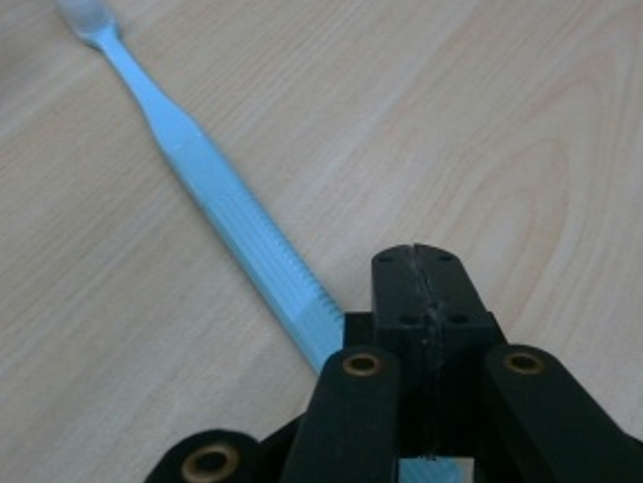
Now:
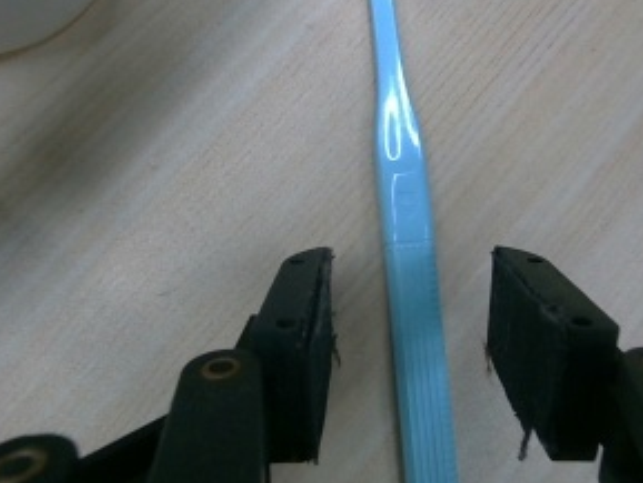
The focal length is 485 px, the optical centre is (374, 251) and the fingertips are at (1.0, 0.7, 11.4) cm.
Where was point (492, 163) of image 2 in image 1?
[257, 147]
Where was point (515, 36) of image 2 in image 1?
[263, 67]
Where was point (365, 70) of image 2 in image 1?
[132, 101]
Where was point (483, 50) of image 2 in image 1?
[235, 79]
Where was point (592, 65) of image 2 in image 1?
[338, 78]
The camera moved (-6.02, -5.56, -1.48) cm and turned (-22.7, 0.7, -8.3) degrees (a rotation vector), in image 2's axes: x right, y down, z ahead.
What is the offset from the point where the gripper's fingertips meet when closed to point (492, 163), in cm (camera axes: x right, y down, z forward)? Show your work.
Same point in image 1: (257, 147)
Lens distortion: small
With the camera's turn undone = (257, 147) rotated by (22.7, -0.7, 8.3) degrees = (262, -108)
Disparity in y = -108 - 163 = -271 px
Pixels from centre = -108 - 251 = -359 px
Depth = (focal length · move down - pixels from centre · move ahead) / disparity = (485 · (-5.56) - (-359) · (-1.48)) / (-271) = (-2696.6 - 531.32) / (-271) = -3227.92 / (-271) = 11.9 cm
Right of the camera = (x - centre x) · depth / focal length = (492 - 374) · 11.9 / 485 = 2.9 cm
Down from the camera = (y - centre y) · depth / focal length = (163 - 251) · 11.9 / 485 = -2.2 cm
From the fingertips = (right, down, depth) - fingertips = (2.9, -2.2, 11.9) - (1.0, 0.7, 11.4) = (1.9, -2.9, 0.5) cm
Would the fingertips close on that exact spot? no
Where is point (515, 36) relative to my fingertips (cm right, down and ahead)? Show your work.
Same point in image 1: (263, 67)
Lens distortion: small
With the camera's turn undone = (263, 67) rotated by (22.7, -0.7, 8.3) degrees = (276, -231)
Disparity in y = -231 - 36 = -267 px
Pixels from centre = -231 - 251 = -482 px
Depth = (focal length · move down - pixels from centre · move ahead) / disparity = (485 · (-5.56) - (-482) · (-1.48)) / (-267) = (-2696.6 - 713.36) / (-267) = -3409.96 / (-267) = 12.8 cm
Right of the camera = (x - centre x) · depth / focal length = (515 - 374) · 12.8 / 485 = 3.7 cm
Down from the camera = (y - centre y) · depth / focal length = (36 - 251) · 12.8 / 485 = -5.7 cm
From the fingertips = (right, down, depth) - fingertips = (3.7, -5.7, 12.8) - (1.0, 0.7, 11.4) = (2.7, -6.4, 1.4) cm
Would the fingertips close on that exact spot? no
